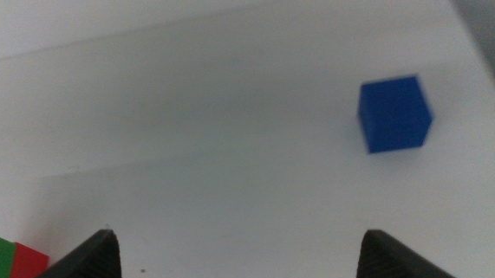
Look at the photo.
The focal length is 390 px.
Prompt: To keep the blue cube at pixel (395,117) in view, which half of the photo should you cover, the right or left?
1) right
2) left
Response: 2

Prompt: Which way should the camera pan to push the blue cube at pixel (395,117) out of the frame as quickly as possible: left or right?
1) left
2) right
Response: 1

